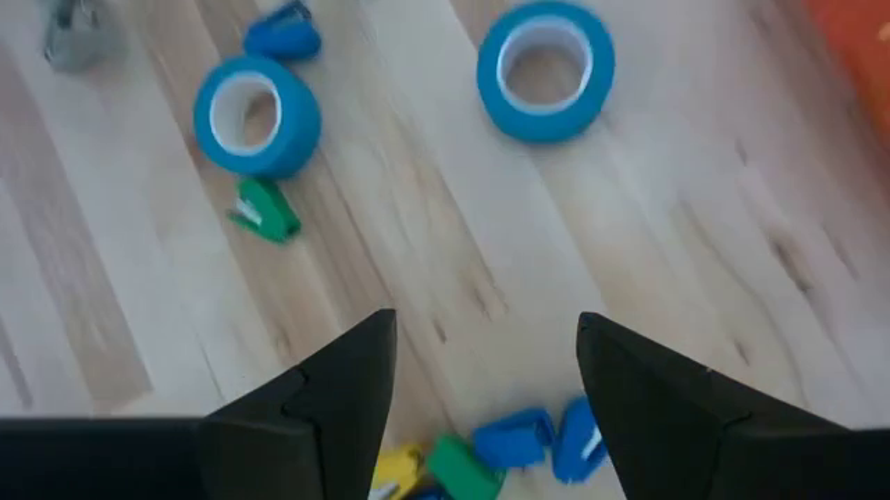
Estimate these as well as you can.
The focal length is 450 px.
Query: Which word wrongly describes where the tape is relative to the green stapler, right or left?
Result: Left.
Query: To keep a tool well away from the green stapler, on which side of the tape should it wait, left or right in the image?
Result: Right.
